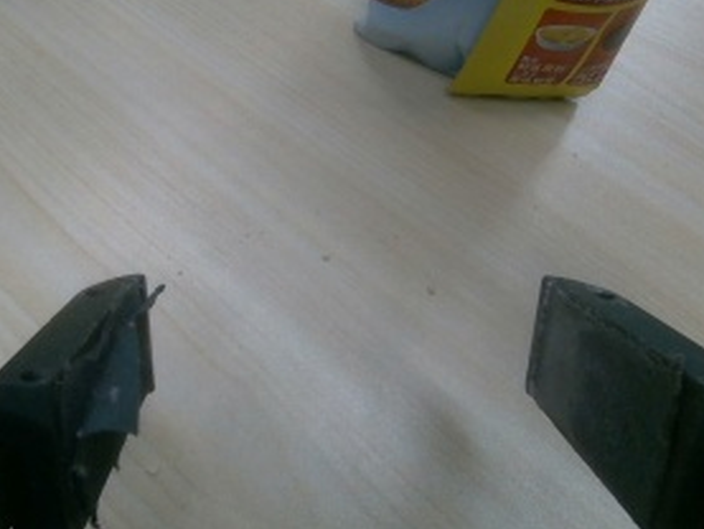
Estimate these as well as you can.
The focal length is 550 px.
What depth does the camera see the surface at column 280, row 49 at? 17.1 centimetres
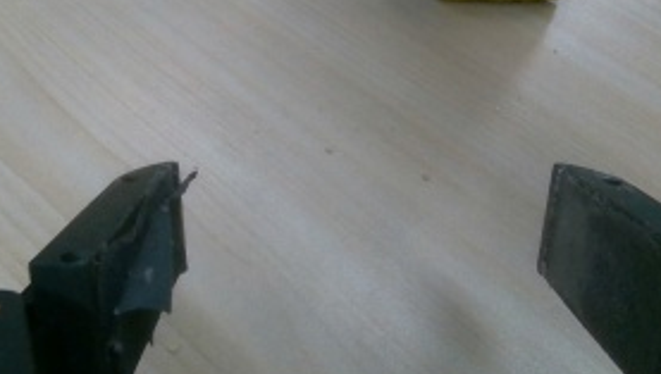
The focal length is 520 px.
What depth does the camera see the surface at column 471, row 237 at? 13.3 centimetres
